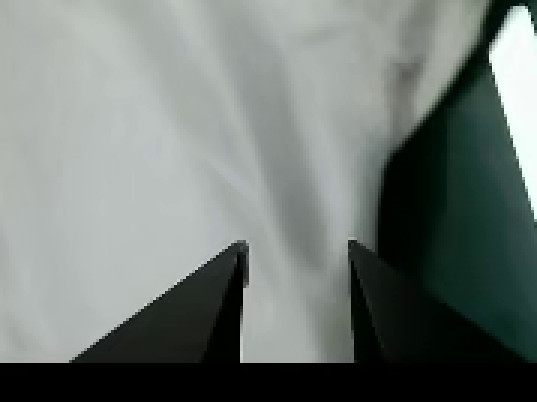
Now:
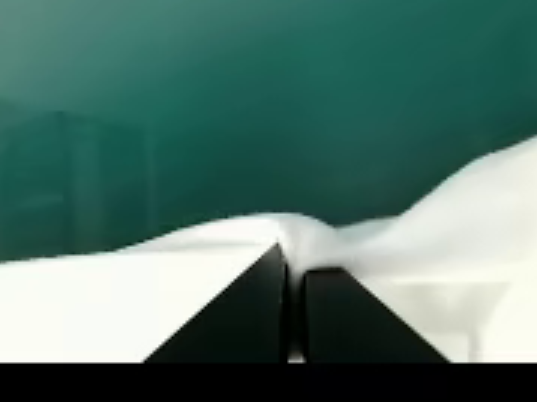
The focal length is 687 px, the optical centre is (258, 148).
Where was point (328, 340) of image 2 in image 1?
on the gripper
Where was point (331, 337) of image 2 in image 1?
on the gripper
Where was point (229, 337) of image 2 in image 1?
on the gripper
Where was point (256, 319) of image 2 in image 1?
on the gripper
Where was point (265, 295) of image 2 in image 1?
on the gripper
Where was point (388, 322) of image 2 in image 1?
on the gripper
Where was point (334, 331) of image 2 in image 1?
on the gripper
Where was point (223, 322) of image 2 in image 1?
on the gripper
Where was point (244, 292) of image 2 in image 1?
on the gripper
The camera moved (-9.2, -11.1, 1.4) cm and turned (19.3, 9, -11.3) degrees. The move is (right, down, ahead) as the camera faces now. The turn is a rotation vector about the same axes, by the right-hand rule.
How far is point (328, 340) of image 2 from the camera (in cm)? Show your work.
In image 1: it moves with the camera, so can't triangulate
Estimated depth ≈ 11.5 cm
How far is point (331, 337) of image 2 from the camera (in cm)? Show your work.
In image 1: it moves with the camera, so can't triangulate
Estimated depth ≈ 11.6 cm
